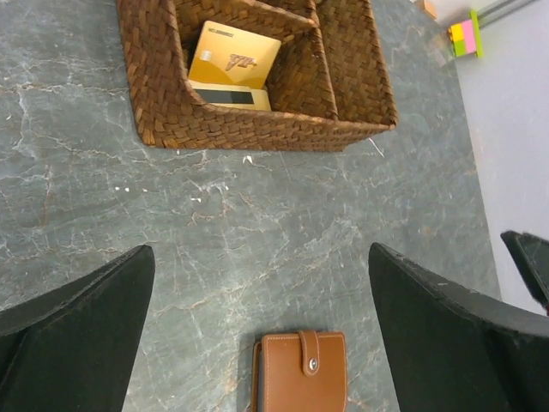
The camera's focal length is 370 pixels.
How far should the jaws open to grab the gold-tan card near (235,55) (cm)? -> 4.9
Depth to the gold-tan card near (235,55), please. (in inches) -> 13.0
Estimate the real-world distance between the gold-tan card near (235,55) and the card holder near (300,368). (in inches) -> 11.1
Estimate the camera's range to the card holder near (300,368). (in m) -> 0.323
